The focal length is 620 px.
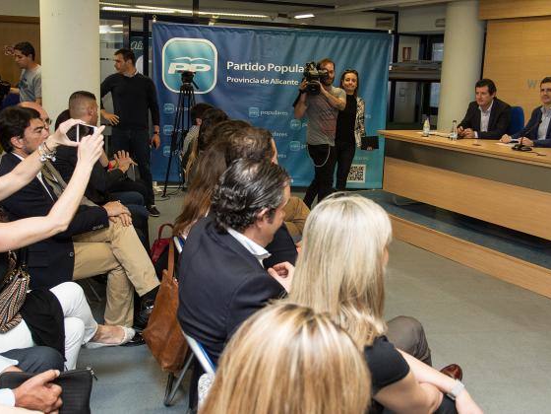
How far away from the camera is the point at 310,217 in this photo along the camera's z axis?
170 cm

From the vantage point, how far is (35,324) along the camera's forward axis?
2404mm

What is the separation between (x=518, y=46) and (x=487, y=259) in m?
3.73

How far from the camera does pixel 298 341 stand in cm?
94

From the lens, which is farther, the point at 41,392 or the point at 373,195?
the point at 373,195

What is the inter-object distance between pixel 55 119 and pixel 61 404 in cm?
380

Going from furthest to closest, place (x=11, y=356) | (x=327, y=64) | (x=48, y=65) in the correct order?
(x=327, y=64)
(x=48, y=65)
(x=11, y=356)

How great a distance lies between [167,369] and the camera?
2.62 metres

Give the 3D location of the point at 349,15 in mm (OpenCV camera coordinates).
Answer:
(1365, -3511, 11370)

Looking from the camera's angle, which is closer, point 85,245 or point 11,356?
point 11,356

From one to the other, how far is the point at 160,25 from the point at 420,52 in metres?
5.71

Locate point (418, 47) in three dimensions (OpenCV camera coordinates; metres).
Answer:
(2.60, -2.89, 11.22)

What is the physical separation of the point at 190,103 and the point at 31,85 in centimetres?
173

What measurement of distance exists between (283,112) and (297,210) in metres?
4.22

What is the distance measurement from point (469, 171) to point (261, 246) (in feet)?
12.3

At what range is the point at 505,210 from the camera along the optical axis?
510 centimetres

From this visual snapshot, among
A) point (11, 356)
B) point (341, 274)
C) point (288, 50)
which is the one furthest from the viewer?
point (288, 50)

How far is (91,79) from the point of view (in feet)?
17.4

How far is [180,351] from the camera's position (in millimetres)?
2583

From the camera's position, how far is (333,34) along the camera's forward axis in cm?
756

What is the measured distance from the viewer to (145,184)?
18.4 ft

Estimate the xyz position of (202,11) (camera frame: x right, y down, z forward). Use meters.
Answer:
(-1.34, -3.57, 11.42)

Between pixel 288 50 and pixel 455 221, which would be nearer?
pixel 455 221
